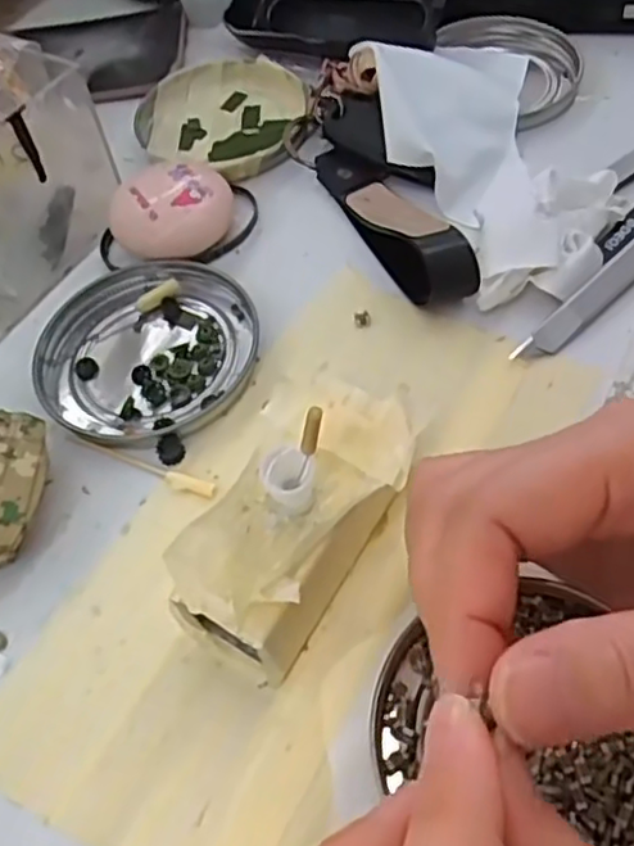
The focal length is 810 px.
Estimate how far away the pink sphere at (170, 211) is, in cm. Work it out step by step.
Opposite edges: (109, 210), (234, 209)
Physical size: about 5.0 cm
Size in pixels = sqrt((234 - 109)^2 + (210 - 209)^2) = 125 px
Depth = focal length * physical size / size in pixels = 810 * 5.0 / 125 = 32.4 cm
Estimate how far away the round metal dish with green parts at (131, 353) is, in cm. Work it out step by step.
Opposite edges: (32, 353), (258, 353)
Physical size: about 8.3 cm
Size in pixels = 258 - 32 = 226 px
Depth = focal length * physical size / size in pixels = 810 * 8.3 / 226 = 29.7 cm
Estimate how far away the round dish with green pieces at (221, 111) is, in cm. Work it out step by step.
Opposite edges: (135, 113), (307, 112)
Physical size: about 8.1 cm
Size in pixels = sqrt((307 - 135)^2 + (113 - 112)^2) = 172 px
Depth = focal length * physical size / size in pixels = 810 * 8.1 / 172 = 38.1 cm
